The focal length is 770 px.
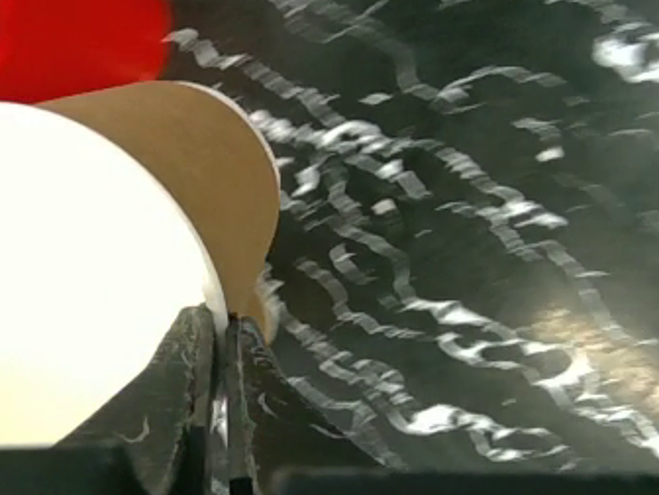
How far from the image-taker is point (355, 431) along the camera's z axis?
0.459 metres

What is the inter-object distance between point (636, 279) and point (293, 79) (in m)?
0.209

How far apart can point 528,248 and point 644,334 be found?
6.8 cm

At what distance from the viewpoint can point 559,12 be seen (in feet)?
1.266

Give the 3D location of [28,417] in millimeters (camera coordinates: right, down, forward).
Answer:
(-68, 38, 165)

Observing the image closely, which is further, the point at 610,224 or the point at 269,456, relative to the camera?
the point at 610,224

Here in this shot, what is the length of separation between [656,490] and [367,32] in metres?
0.407

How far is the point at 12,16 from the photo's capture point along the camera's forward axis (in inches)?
13.58

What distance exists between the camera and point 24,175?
6.01 inches

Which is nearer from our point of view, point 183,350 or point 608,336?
point 183,350

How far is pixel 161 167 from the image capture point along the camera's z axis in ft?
0.439

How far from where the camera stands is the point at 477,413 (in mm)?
431

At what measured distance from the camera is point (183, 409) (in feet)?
0.301

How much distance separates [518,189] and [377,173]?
0.075m

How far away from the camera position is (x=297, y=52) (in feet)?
1.439

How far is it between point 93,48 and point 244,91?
9.2 centimetres

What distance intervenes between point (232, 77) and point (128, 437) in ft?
1.296

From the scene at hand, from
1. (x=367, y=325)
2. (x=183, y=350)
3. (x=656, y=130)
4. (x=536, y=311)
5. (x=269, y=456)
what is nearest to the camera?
(x=269, y=456)

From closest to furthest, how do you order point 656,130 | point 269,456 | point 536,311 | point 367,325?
1. point 269,456
2. point 656,130
3. point 536,311
4. point 367,325

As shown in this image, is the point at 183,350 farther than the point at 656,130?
No

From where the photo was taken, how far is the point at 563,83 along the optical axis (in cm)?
39.0

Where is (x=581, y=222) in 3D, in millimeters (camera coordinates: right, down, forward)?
(124, -12, 397)

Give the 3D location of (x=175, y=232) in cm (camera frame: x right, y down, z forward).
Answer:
(-2.8, -0.3, 13.4)
